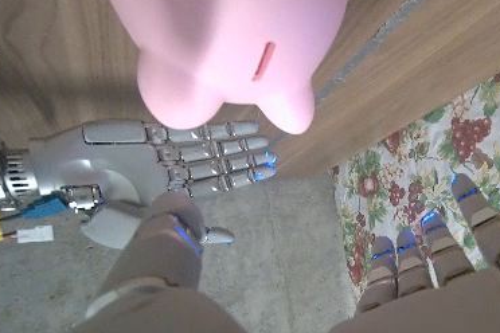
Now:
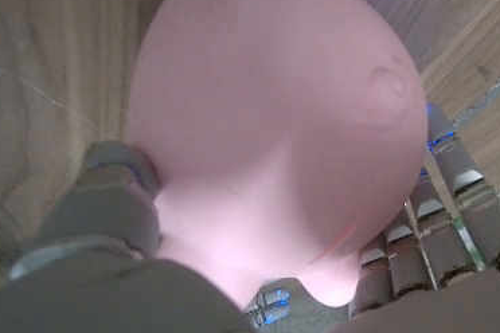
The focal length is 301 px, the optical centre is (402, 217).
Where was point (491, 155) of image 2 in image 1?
[457, 39]
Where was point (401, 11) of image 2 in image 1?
out of view
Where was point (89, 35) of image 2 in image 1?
out of view
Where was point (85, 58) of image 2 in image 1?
out of view
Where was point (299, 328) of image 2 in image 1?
[289, 205]
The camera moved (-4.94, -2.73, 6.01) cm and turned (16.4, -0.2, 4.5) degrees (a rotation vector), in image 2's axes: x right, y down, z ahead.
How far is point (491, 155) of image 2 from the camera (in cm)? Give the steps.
Same point in image 1: (457, 39)
Lens distortion: small, but non-square pixels can throw off triangulation
Depth by eye ≈ 38.2 cm
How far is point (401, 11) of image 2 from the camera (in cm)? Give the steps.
Same point in image 1: out of view, so can't triangulate
Depth by eye ≈ 17.3 cm
